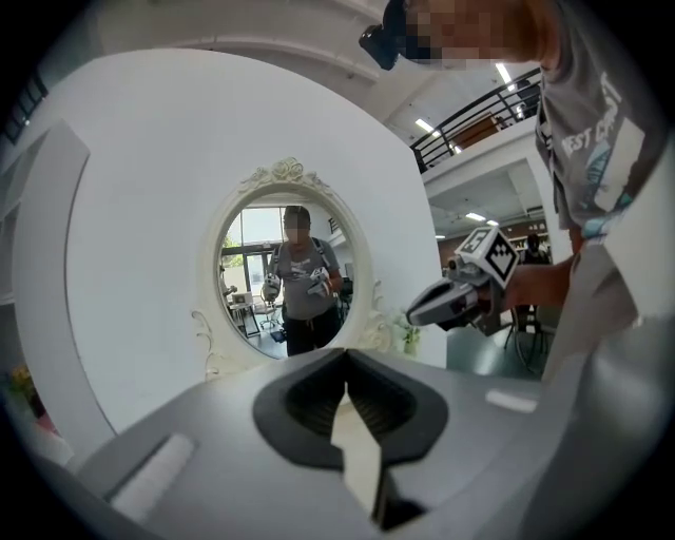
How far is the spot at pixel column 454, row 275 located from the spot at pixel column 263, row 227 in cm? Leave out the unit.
52.9
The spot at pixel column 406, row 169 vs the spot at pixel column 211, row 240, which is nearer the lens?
spot at pixel column 211, row 240
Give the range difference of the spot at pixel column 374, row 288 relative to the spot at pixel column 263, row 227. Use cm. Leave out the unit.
11.2
